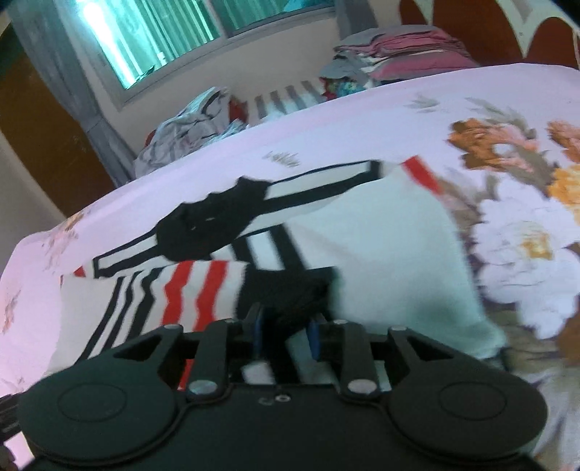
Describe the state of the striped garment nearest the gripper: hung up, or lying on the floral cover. Lying on the floral cover
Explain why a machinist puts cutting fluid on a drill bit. It cools and lubricates the bit so that it cuts cleanly and lasts longer.
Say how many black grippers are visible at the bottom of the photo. One
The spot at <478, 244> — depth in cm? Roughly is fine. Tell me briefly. 18 centimetres.
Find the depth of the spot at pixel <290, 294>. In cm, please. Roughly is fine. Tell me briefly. 18 centimetres, roughly.
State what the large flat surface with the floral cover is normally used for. Sleeping or resting on
